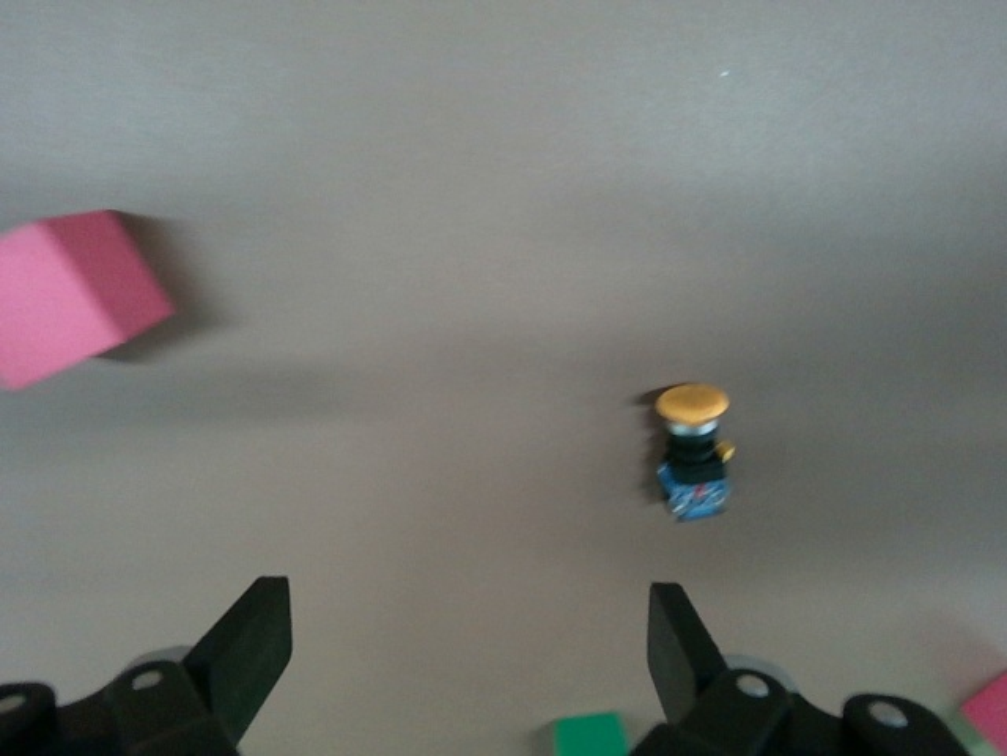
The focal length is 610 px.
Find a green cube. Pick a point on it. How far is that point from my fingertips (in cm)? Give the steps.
Where the fingertips would meet: pixel (470, 615), depth ≈ 16.4 cm
Green cube: pixel (590, 734), depth ≈ 45.1 cm
Forward = object depth - fingertip depth = 45.1 - 16.4 = 28.7 cm
Right of the fingertips ≈ 7.2 cm
Down from the fingertips ≈ 19.8 cm
Straight-line distance = sqrt(forward^2 + right^2 + down^2) = sqrt(28.7^2 + 7.2^2 + 19.8^2) = 35.6 cm
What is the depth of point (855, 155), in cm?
33.9
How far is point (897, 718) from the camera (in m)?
0.09
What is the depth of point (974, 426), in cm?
41.0
